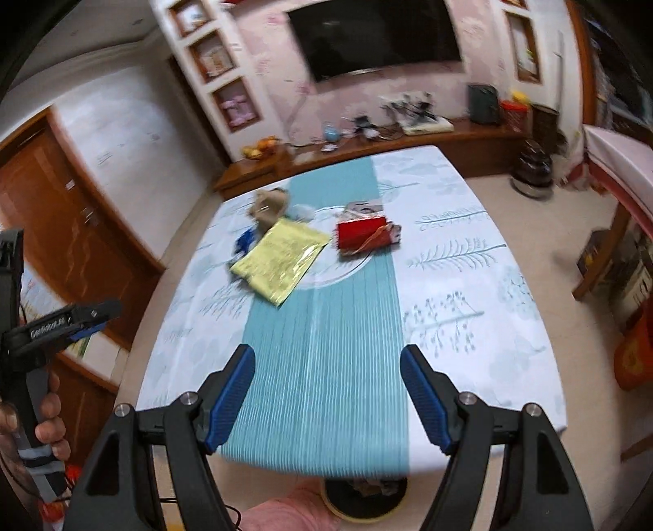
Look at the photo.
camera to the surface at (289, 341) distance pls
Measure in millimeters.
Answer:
324 mm.
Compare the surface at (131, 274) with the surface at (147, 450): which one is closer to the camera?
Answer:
The surface at (147, 450).
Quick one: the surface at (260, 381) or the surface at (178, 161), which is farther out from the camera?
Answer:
The surface at (178, 161).
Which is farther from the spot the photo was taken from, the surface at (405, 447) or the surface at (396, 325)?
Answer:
The surface at (396, 325).
